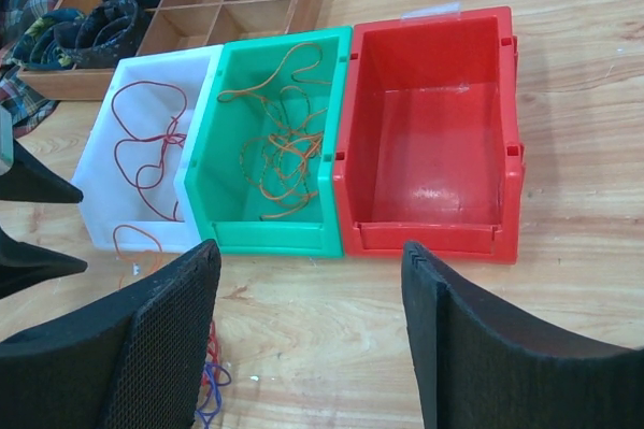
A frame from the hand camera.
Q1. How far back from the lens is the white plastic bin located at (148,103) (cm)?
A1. 47.6 cm, roughly.

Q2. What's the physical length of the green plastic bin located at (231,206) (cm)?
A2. Around 18.4 cm, longest side.

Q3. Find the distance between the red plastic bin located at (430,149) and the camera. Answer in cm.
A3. Around 39.1 cm.

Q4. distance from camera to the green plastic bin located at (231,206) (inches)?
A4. Maybe 15.9 in.

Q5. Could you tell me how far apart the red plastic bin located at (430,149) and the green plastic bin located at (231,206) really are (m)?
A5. Somewhere around 0.178 m.

